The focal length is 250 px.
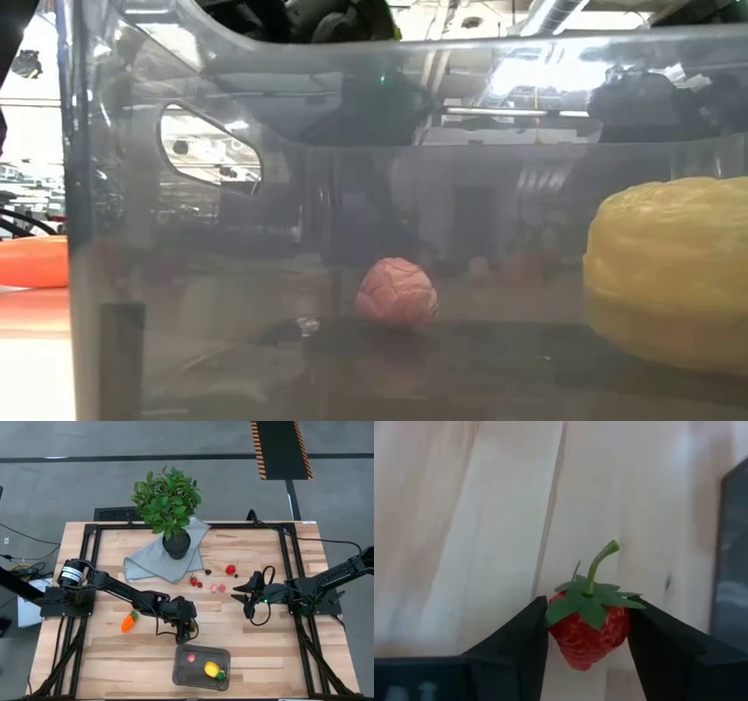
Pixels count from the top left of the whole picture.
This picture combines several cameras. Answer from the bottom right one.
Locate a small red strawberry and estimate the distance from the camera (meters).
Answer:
(588, 633), 0.089 meters

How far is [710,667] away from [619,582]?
84 mm

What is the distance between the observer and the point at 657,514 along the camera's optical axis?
0.15m

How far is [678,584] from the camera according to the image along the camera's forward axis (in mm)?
145

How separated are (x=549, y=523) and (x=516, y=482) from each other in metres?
0.03

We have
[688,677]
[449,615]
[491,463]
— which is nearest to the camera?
[688,677]

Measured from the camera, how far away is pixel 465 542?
118 millimetres

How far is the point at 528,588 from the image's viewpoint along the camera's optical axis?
121 millimetres

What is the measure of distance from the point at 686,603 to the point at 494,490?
12.3 cm

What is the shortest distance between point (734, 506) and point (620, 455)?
0.267 ft

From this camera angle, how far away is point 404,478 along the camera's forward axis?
0.12 meters

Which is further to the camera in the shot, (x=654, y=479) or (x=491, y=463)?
(x=654, y=479)

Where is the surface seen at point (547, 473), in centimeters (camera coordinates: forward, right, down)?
(13.9, -0.7, -4.8)

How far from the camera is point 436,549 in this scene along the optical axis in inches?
4.48

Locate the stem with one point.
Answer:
(593,570)

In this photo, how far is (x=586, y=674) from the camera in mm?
118

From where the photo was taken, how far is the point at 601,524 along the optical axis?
5.55 inches

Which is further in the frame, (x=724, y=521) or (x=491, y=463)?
(x=724, y=521)

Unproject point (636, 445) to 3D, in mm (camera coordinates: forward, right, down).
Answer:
(163, 49, -75)
